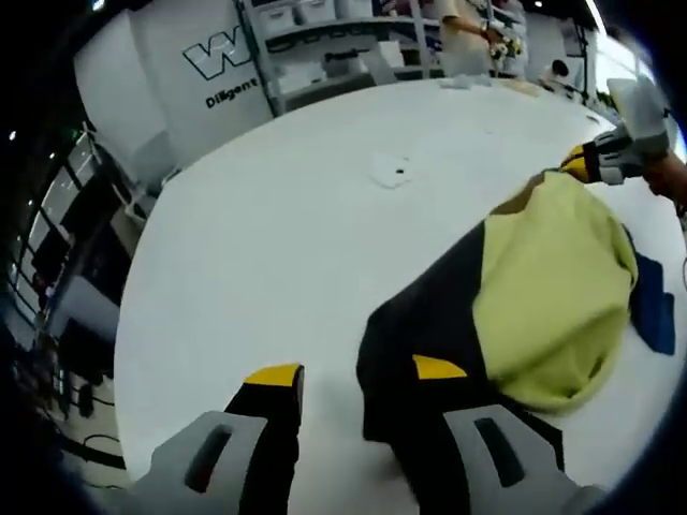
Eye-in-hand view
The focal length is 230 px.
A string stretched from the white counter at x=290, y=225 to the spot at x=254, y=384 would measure 18.6 centimeters.
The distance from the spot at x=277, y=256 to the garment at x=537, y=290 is 21.2 centimeters.
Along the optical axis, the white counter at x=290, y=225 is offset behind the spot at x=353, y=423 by 12.7 centimeters.
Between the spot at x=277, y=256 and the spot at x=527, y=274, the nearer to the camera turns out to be the spot at x=527, y=274.
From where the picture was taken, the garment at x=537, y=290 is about 9.2 centimeters away.
